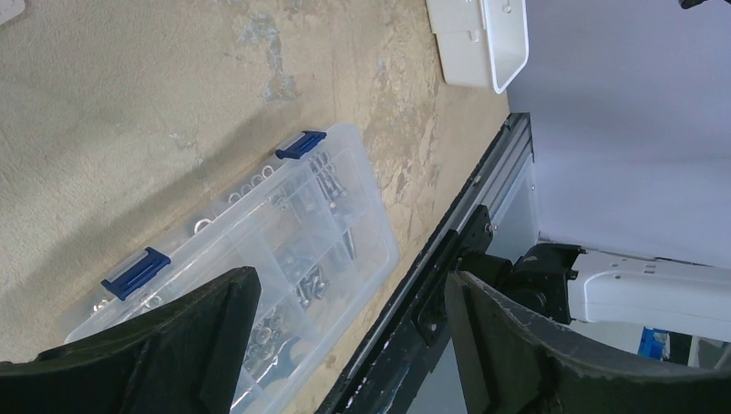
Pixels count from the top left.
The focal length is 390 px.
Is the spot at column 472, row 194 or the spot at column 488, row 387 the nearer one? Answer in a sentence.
The closer one is the spot at column 488, row 387.
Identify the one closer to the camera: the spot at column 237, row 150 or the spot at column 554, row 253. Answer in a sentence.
It's the spot at column 237, row 150.
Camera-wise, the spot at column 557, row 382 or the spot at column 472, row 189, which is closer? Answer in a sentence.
The spot at column 557, row 382 is closer to the camera.
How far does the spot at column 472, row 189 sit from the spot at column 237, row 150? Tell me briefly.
Around 0.360 meters.
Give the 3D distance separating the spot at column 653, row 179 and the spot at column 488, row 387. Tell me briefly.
Close to 0.647 meters.
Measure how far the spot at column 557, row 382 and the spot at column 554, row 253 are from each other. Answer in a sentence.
That's roughly 0.421 meters.
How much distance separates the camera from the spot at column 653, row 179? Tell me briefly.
Estimated at 0.591 meters.
